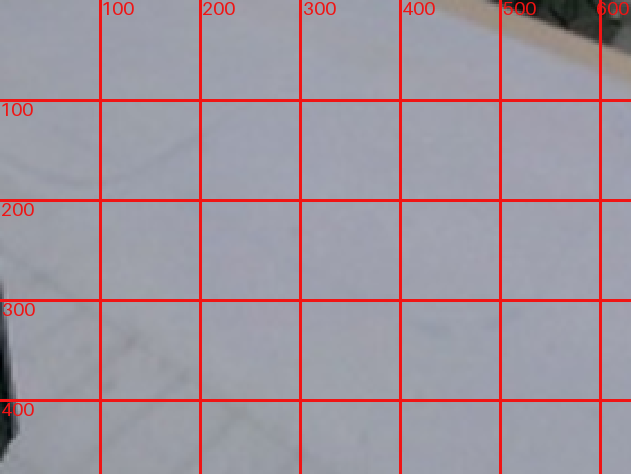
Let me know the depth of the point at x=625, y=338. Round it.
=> 11 inches.
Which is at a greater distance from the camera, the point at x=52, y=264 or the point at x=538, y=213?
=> The point at x=538, y=213.
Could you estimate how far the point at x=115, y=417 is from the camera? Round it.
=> 9 inches.
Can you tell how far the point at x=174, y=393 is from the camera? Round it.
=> 9 inches.
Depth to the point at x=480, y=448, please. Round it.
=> 9 inches.
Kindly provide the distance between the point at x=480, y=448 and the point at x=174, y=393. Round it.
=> 3 inches.
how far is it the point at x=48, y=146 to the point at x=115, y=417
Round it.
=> 5 inches.
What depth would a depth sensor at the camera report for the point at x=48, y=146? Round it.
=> 12 inches.
